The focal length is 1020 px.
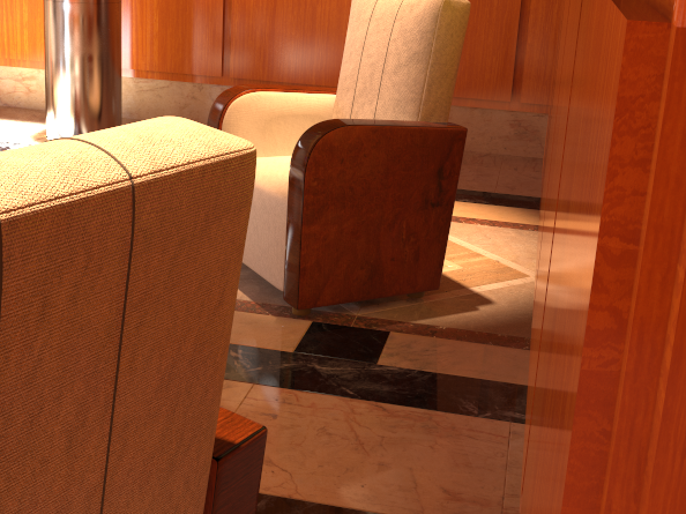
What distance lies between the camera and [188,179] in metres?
0.93

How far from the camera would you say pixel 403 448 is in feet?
7.83

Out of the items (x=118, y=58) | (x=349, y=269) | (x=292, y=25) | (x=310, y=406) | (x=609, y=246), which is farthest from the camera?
(x=292, y=25)

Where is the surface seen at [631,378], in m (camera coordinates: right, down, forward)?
(0.14, 0.06, 0.52)

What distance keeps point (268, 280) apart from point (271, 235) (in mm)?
162

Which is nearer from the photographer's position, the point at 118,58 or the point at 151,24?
the point at 118,58

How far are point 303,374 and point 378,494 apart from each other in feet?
1.98

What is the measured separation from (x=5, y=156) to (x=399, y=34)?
2.54 m

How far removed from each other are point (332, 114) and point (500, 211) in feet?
3.65

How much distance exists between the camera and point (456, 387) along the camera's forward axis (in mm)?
2718

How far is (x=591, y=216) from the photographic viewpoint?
1.92 feet

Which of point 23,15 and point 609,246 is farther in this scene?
point 23,15

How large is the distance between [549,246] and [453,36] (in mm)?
1800

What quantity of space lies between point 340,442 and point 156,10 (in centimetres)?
386

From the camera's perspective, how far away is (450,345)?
2.98 meters

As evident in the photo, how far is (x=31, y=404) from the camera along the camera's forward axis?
0.84m

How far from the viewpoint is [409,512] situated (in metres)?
2.14

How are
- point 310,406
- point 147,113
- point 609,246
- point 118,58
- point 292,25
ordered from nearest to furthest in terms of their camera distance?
point 609,246 → point 310,406 → point 118,58 → point 292,25 → point 147,113

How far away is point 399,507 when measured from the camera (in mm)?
2148

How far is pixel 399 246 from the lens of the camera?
125 inches

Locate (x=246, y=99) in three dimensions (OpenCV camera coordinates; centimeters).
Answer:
(-33, -53, 345)

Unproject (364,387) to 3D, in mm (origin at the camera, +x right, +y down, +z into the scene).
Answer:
(55, 339, 2681)

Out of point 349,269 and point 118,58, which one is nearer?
point 349,269
